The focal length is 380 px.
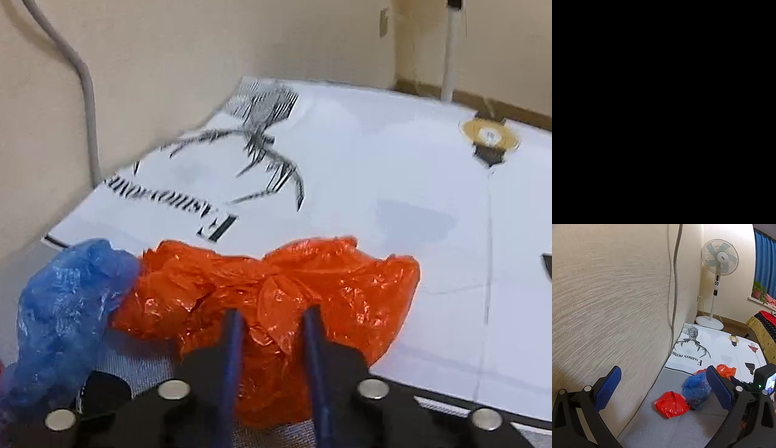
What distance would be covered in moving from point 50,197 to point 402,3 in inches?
51.33

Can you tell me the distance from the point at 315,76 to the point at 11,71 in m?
0.532

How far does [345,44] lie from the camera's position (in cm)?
72.9

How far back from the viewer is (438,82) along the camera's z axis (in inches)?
48.33

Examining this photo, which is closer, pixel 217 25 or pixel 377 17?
pixel 217 25

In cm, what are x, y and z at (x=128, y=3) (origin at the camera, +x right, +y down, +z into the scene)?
(-12.0, -18.1, 25.2)

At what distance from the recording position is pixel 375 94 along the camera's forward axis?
15.39 inches

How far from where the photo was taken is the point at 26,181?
22.2 centimetres

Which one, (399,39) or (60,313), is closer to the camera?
(60,313)

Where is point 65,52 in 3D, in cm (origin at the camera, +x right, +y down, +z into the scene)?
(-14.9, -12.3, 21.7)

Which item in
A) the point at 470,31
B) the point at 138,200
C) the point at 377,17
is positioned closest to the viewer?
the point at 138,200

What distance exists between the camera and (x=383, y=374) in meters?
0.153

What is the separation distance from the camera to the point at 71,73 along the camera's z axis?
0.230 metres

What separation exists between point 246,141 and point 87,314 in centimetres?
23.5

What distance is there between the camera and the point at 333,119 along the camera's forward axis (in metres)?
0.355

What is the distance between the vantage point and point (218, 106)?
0.408m

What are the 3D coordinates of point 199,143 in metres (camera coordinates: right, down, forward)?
(-0.069, -0.072, 0.329)

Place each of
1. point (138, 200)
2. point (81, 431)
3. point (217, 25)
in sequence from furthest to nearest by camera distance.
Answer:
point (217, 25), point (138, 200), point (81, 431)

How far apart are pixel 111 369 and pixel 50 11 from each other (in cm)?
23.3

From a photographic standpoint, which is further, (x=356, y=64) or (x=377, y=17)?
(x=377, y=17)

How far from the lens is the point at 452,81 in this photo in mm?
1030

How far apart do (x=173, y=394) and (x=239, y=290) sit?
61 mm

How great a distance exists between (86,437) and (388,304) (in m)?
0.113
